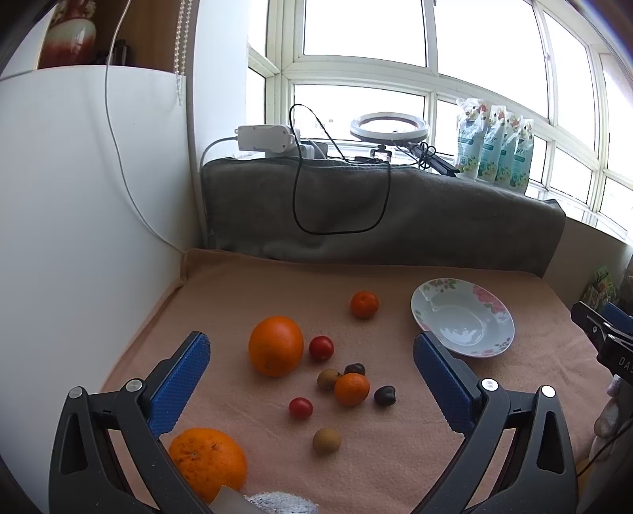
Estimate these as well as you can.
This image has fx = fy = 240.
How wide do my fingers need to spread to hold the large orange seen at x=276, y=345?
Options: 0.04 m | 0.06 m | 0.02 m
0.06 m
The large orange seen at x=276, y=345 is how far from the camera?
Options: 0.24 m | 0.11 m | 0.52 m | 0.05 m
0.24 m
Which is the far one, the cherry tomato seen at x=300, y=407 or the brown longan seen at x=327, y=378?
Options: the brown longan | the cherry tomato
the brown longan
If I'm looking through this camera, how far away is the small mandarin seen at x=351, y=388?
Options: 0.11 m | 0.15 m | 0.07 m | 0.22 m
0.22 m
